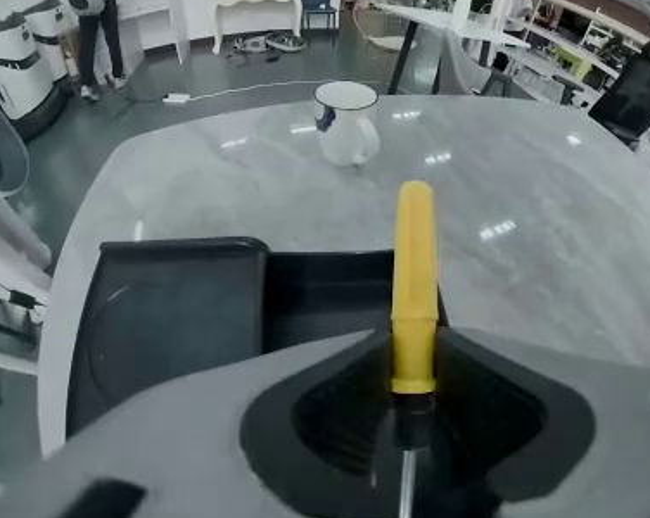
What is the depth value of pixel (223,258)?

~20.7 cm

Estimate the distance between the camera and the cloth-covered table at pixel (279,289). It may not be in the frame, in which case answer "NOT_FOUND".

NOT_FOUND

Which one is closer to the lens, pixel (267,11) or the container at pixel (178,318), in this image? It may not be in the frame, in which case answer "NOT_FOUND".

the container at pixel (178,318)

